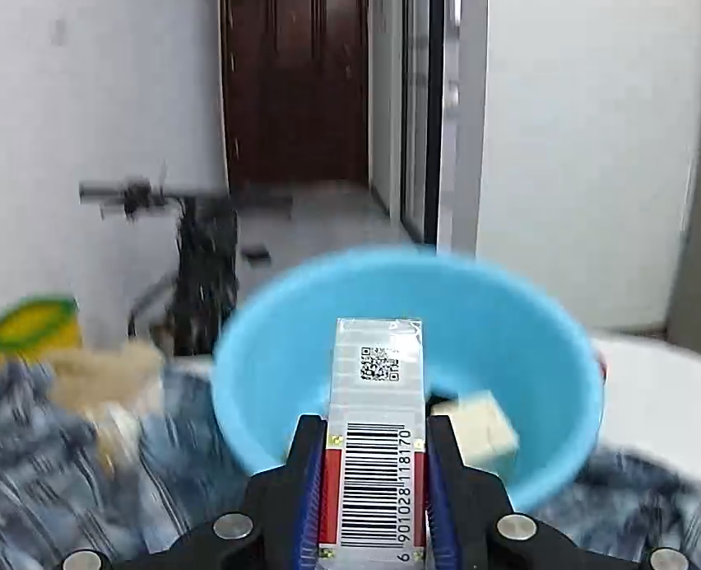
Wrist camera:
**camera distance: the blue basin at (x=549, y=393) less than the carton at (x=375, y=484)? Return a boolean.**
false

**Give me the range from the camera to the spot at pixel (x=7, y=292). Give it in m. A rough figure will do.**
0.94 m

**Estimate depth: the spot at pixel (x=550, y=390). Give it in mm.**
404 mm

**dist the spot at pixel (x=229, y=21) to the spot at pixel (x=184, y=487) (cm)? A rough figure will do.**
416 cm

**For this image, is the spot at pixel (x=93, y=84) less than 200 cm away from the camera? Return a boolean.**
true

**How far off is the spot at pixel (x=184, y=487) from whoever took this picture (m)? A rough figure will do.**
0.36 m

